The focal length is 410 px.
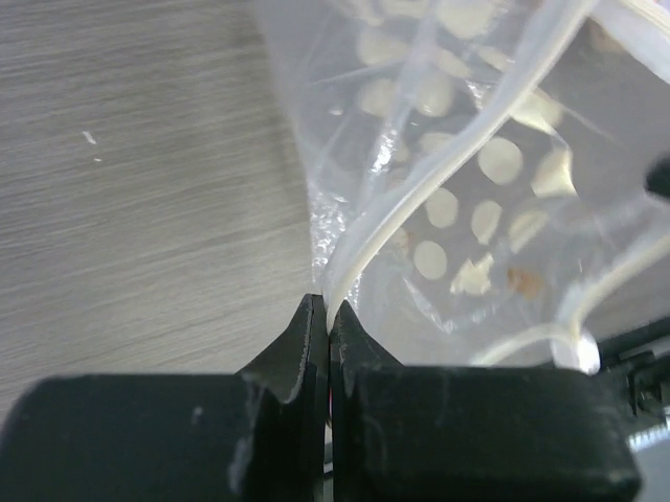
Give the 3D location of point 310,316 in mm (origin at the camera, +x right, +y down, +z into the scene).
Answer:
(-7, 18, 118)

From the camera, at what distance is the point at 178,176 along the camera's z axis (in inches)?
13.44

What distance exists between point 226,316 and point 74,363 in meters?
0.13

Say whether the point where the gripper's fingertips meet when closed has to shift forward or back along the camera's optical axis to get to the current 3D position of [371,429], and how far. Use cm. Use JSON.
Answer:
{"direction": "back", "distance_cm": 11.5}

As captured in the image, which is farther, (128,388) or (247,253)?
(247,253)

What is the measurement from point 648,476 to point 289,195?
1.993ft

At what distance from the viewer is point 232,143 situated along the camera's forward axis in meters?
0.35

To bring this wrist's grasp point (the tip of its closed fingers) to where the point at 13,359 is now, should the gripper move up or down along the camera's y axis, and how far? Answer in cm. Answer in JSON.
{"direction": "down", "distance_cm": 6.9}

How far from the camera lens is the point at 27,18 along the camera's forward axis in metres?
0.30

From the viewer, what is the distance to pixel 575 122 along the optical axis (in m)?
0.43

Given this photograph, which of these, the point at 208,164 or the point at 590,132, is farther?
the point at 590,132

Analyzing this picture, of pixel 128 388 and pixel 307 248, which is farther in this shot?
pixel 307 248

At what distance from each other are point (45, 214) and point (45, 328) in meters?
0.09

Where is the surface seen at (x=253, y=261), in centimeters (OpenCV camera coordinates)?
(-7.3, 0.8, 36.9)

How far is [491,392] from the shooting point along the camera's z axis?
0.03 metres

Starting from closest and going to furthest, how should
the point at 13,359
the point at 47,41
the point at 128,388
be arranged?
the point at 128,388, the point at 47,41, the point at 13,359

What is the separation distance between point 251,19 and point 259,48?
2.3 cm

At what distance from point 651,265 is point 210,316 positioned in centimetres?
50.5

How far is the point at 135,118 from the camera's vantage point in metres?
0.33

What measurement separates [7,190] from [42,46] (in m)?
0.11

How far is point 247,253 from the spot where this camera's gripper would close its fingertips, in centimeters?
23.0

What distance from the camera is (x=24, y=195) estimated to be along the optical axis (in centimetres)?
31.6

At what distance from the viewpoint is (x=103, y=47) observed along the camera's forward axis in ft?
1.03

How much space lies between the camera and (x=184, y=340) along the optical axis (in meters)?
0.36

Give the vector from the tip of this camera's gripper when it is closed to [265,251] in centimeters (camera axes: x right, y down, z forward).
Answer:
(-6.0, -2.0, 22.0)

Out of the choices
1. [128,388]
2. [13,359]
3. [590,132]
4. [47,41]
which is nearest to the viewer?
[128,388]

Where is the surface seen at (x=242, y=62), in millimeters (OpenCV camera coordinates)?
(-78, -159, 339)
